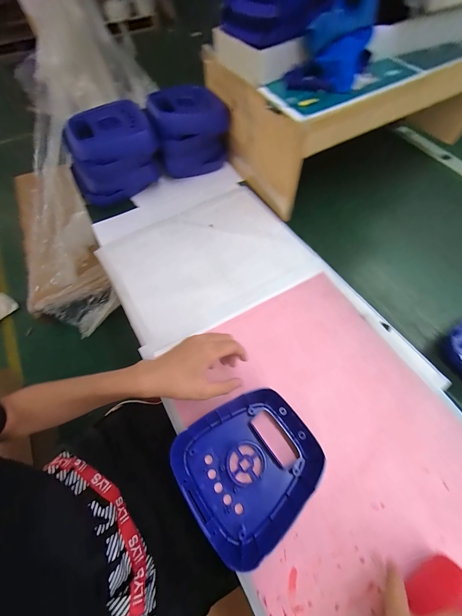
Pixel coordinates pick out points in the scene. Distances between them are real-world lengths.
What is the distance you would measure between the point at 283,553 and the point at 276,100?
0.704 metres

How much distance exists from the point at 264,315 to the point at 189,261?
0.640ft

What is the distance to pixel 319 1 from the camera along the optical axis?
460 millimetres

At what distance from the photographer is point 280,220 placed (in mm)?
597

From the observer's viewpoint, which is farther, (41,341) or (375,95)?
(41,341)

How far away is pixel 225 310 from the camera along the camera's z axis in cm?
49.3

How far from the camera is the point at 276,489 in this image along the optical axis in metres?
0.351

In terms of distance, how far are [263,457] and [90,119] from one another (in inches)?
28.10

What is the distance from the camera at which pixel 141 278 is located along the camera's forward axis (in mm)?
523

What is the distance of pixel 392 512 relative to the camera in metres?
0.339

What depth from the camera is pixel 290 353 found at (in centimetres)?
48.1

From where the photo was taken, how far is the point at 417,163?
78.1cm

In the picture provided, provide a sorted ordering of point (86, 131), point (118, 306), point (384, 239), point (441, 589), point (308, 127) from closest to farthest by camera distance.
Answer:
point (441, 589) < point (308, 127) < point (86, 131) < point (384, 239) < point (118, 306)

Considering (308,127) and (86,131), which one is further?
(86,131)

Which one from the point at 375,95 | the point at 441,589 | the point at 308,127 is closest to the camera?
the point at 441,589

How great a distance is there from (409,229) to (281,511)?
3.243ft

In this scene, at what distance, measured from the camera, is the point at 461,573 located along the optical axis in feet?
0.921

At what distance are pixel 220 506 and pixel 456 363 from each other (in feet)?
1.544

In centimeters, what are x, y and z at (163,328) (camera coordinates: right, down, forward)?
(-12.6, 3.8, 47.6)

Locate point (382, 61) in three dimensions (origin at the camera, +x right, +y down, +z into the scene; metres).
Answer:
(0.299, -0.487, 0.505)

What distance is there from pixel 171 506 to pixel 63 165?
5.780ft

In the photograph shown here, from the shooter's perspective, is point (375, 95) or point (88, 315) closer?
point (375, 95)

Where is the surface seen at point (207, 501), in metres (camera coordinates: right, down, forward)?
(-0.031, 0.258, 0.341)
